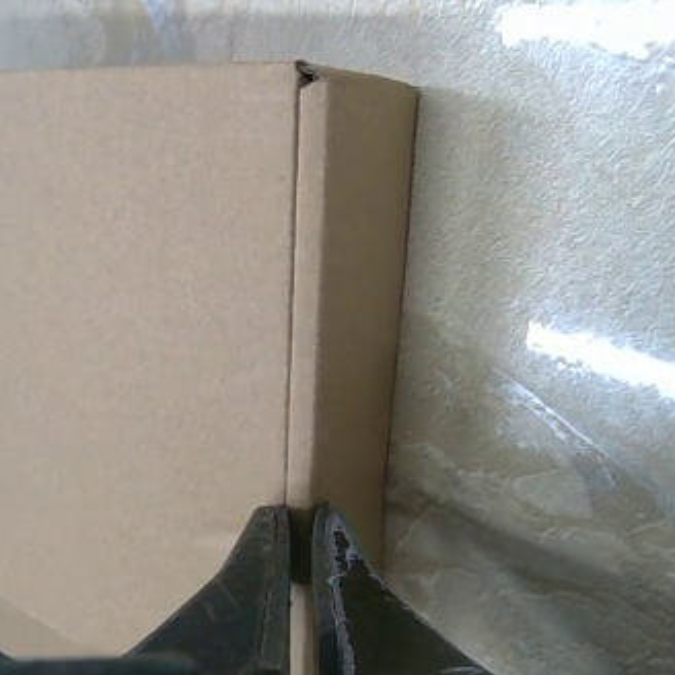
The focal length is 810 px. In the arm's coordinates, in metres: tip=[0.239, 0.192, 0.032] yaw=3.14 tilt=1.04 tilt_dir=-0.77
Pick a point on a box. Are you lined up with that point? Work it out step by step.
Box: pixel (52, 330)
Spot straight below the gripper: (397, 495)
Error right in the image ≈ -0.058 m
Error up in the image ≈ 0.032 m
Image right, in the arm's axes = (cos(yaw), sin(yaw)) = (cos(3.14), sin(3.14)) = (-1.000, 0.002)
Image up, in the arm's axes = (-sin(yaw), cos(yaw)) = (-0.002, -1.000)
Move = error right × image right + error up × image up = -0.058 × (-1.000, 0.002) + 0.032 × (-0.002, -1.000) = (0.058, -0.032) m
New position = tip + move = (0.239, 0.192) + (0.058, -0.032) = (0.297, 0.160) m
Distance to move = √(0.058² + (-0.032)²) = 0.066 m
Lined up (within 0.02 m)? 0.066 ≥ 0.02, so no
